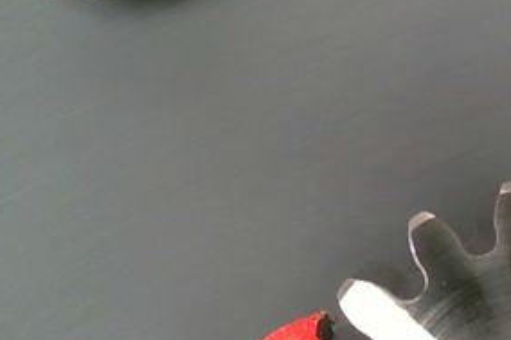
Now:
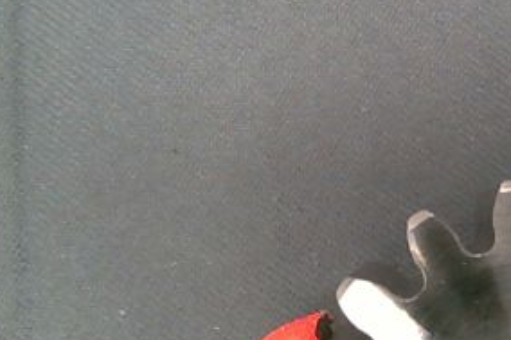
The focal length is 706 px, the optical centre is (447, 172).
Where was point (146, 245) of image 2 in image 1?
out of view
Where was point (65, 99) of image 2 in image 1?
out of view
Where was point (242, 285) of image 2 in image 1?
out of view
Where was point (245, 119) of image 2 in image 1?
out of view
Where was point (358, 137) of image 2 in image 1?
out of view
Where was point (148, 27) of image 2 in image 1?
out of view
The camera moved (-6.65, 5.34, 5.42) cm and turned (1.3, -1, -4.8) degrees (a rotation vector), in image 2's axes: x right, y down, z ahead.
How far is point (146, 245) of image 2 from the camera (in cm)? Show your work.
In image 1: out of view, so can't triangulate
Estimated depth ≈ 11.9 cm
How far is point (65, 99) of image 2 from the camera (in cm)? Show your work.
In image 1: out of view, so can't triangulate
Estimated depth ≈ 11.8 cm
